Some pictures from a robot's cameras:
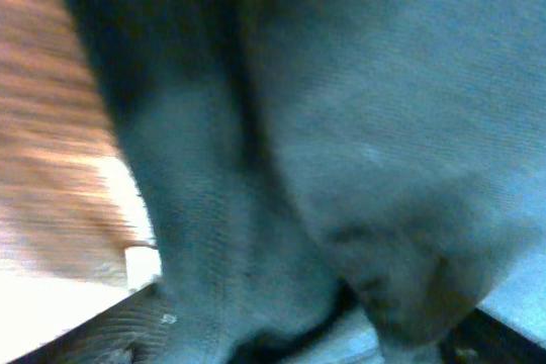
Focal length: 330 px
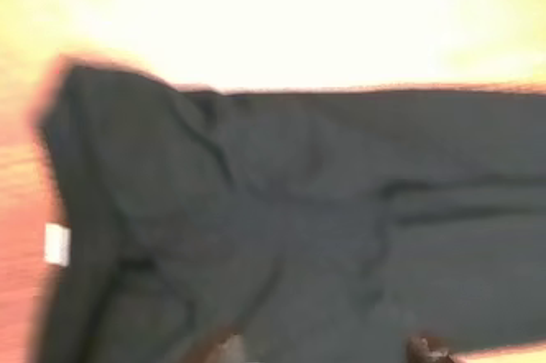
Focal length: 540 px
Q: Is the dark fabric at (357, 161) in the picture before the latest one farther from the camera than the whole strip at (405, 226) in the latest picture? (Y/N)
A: N
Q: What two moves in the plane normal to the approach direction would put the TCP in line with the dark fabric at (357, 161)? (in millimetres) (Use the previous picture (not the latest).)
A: right 16 mm; up 40 mm
